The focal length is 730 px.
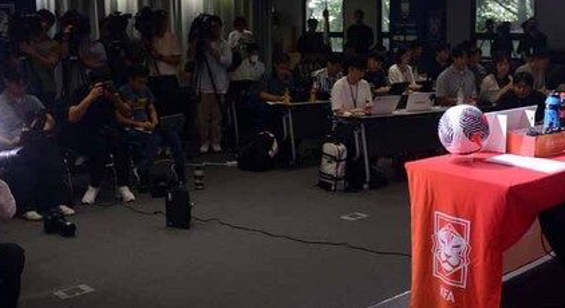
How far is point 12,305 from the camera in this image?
146 inches

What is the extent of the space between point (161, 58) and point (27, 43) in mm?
1702

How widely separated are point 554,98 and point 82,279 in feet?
9.26

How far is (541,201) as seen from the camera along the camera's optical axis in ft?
9.72

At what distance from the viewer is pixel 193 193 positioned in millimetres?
6578

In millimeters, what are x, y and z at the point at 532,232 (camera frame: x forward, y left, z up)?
(3981, -1381, -434)

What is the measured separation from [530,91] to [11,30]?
508cm

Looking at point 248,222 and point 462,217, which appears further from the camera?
point 248,222

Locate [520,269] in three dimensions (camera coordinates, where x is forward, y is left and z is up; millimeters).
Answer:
(3982, -1311, -640)

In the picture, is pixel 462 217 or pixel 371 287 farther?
pixel 371 287

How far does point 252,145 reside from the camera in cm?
748

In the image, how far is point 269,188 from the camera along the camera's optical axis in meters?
6.74

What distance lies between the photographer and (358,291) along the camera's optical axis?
157 inches

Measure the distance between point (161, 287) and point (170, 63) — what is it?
15.9 ft

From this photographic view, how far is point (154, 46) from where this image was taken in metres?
8.49

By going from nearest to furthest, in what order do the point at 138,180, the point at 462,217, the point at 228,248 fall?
the point at 462,217 → the point at 228,248 → the point at 138,180

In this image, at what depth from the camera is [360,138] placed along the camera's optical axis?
264 inches

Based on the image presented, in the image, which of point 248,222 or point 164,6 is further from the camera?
point 164,6

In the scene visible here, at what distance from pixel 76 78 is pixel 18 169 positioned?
2.42 metres

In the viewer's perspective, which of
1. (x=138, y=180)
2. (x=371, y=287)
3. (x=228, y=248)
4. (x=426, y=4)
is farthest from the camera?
(x=426, y=4)

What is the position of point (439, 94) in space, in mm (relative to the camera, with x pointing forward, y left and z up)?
(8044, -1754, 664)

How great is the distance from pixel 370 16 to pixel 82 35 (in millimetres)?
9500

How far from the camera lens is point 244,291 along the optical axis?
4074 mm
